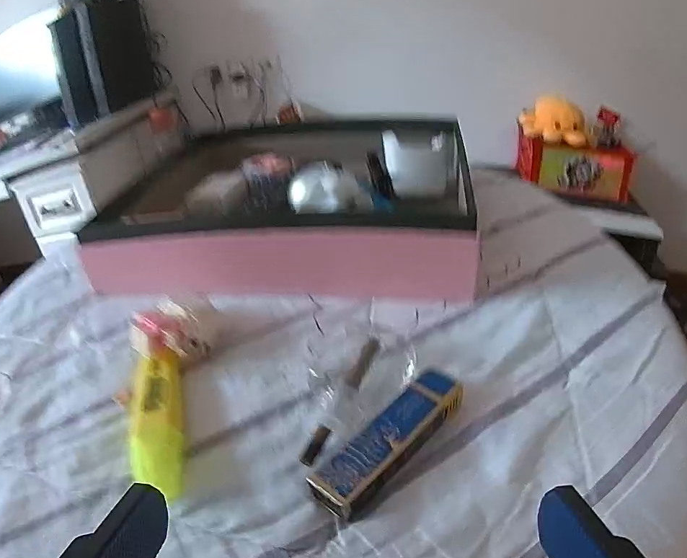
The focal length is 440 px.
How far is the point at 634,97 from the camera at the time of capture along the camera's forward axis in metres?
1.110

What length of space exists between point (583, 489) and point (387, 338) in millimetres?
128

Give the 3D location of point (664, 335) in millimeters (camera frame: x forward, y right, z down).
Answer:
(219, 196, 25)

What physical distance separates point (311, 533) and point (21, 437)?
18.0cm

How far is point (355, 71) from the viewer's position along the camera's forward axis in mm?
1256

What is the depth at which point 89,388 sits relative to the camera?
223 millimetres

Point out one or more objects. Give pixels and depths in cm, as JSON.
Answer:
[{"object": "blue box", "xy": [386, 443], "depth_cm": 16.6}]

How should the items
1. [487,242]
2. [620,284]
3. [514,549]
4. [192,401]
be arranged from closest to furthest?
[514,549] < [192,401] < [620,284] < [487,242]

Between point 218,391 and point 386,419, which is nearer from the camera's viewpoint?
point 386,419

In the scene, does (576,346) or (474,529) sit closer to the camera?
(474,529)

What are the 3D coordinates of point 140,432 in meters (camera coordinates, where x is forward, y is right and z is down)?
(0.178, -0.093, 0.066)

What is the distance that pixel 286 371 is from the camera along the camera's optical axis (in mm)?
223

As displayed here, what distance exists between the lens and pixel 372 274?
0.857 feet

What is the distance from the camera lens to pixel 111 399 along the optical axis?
21.4 centimetres

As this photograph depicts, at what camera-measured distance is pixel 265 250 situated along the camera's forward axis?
0.265 metres

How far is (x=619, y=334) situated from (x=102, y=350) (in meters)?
0.315

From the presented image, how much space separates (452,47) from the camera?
3.826ft

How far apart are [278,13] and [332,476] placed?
1.371 m
